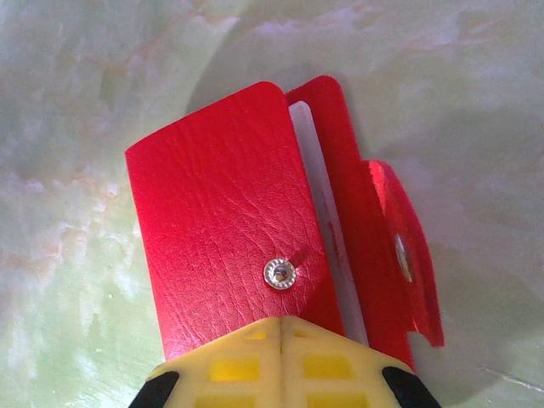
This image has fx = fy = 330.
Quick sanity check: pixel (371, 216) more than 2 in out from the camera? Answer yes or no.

Yes.

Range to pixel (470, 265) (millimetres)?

It's roughly 88 mm from the lens.

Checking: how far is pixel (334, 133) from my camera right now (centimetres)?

Pixel (334, 133) sits about 9.7 cm away.

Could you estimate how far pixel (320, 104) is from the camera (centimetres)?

Depth: 10.0 cm.

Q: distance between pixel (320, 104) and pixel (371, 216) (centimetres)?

About 3.7 cm apart.

